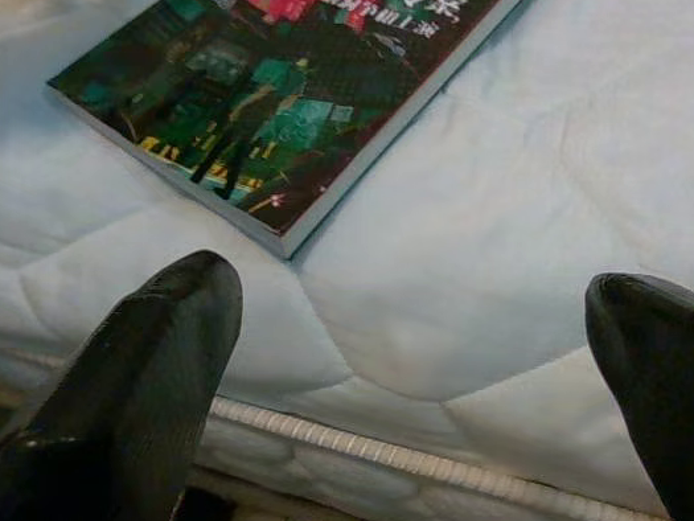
point (74, 183) camera distance (metres) = 0.232
point (682, 394) ↔ point (327, 44) distance (metres) = 0.207
point (661, 290) depth estimate (metres) = 0.083
point (327, 44) depth (from camera) (metres) = 0.234
viewer distance to point (365, 403) (metres) = 0.217
